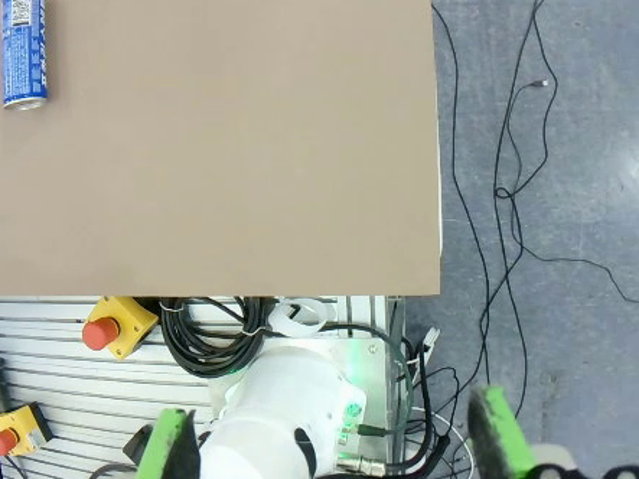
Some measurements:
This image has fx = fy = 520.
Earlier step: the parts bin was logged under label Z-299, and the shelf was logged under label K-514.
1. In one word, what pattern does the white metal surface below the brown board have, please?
Striped
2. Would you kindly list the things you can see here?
I can see a blue can, a brown board, two yellow boxes with red buttons, black cables, a white robot part and green-tipped gripper fingers.
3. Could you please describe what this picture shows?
A camera looks down on a plain brown board with a blue can at its edge, next to a white robot part, coiled black cables, yellow boxes with red buttons and a grey floor.
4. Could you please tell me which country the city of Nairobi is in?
Nairobi is in Kenya.
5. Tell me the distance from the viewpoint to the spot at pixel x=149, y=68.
approx. 49.4 cm
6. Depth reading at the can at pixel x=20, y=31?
approx. 46.9 cm
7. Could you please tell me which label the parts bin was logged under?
The parts bin was logged under label Z-299.
